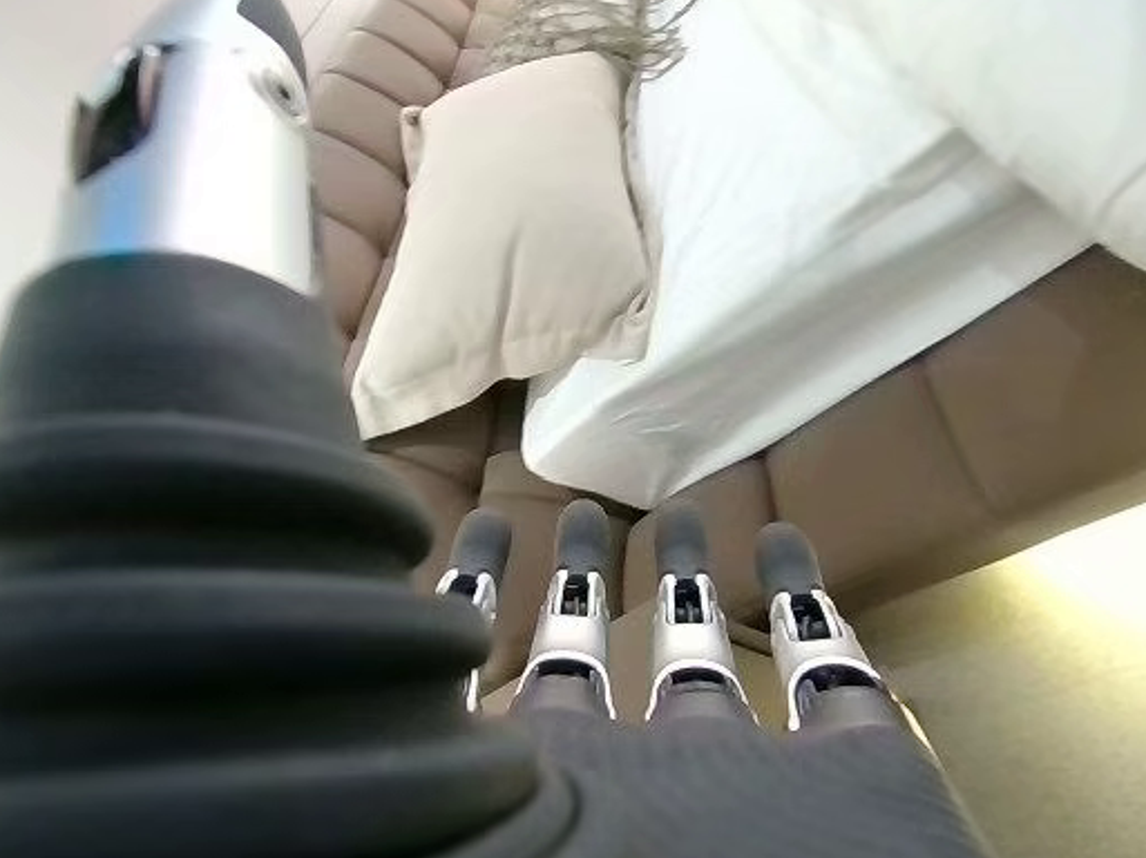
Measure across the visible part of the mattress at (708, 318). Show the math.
Actual size ≈ 54.3 cm
Edge pixels: (559, 482), (915, 93)
Size in the image = √((915 − 559)² + (482 − 93)²) = 527 px
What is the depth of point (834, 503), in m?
0.65
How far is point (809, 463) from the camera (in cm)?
68.0
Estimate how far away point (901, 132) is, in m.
0.51
